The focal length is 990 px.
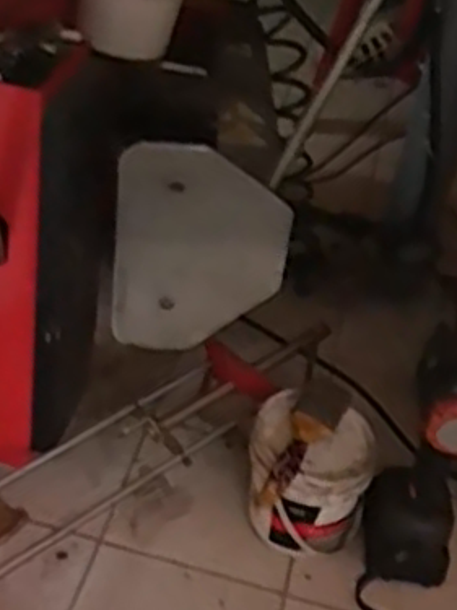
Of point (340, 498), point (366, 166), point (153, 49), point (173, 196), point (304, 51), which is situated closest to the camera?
point (173, 196)

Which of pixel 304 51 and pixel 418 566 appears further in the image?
pixel 304 51

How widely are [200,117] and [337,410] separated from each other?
34.4cm

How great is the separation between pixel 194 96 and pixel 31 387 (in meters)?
0.370

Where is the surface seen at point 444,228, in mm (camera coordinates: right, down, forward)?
(302, -108, 1410)

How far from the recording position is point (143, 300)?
1.004 m

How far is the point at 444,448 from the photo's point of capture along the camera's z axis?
3.013 feet

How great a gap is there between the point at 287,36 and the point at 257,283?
440mm

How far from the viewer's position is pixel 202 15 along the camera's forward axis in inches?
51.16

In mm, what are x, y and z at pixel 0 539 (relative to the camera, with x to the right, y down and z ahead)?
(-233, 239, 1013)

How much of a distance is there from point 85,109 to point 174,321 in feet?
0.896

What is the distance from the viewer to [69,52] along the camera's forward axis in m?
0.880

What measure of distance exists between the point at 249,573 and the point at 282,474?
0.149 m

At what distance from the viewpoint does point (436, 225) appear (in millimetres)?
1414

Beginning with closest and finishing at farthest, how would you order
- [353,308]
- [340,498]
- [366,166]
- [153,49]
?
[340,498] < [153,49] < [353,308] < [366,166]

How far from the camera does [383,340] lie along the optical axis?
140.4cm

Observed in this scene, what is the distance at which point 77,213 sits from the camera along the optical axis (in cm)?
88.4

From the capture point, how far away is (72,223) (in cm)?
88.8

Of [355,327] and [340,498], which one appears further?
[355,327]

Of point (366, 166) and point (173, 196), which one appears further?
point (366, 166)

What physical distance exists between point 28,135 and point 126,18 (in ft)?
0.911

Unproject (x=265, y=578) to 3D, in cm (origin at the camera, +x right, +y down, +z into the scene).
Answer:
(3.8, 28.3, 104.4)

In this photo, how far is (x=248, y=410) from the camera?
3.621 feet
